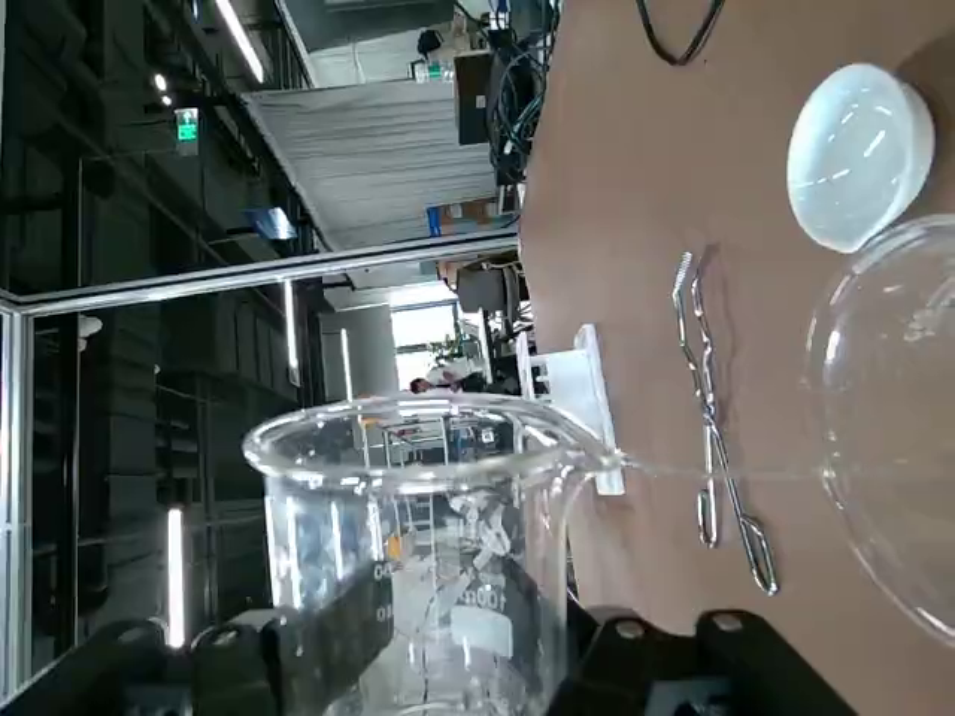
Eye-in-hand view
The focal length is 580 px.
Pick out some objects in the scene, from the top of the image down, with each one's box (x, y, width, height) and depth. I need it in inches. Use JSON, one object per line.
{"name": "black cable", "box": [636, 0, 89, 67], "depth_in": 14.3}
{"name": "black cable", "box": [488, 48, 58, 135], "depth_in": 38.0}
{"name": "white ceramic bowl", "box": [786, 64, 148, 190], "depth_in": 8.7}
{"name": "clear glass bowl", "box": [807, 216, 148, 430], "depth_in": 9.7}
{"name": "metal tongs", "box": [671, 252, 108, 343], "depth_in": 15.1}
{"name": "white plastic stand", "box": [516, 324, 109, 171], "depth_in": 29.6}

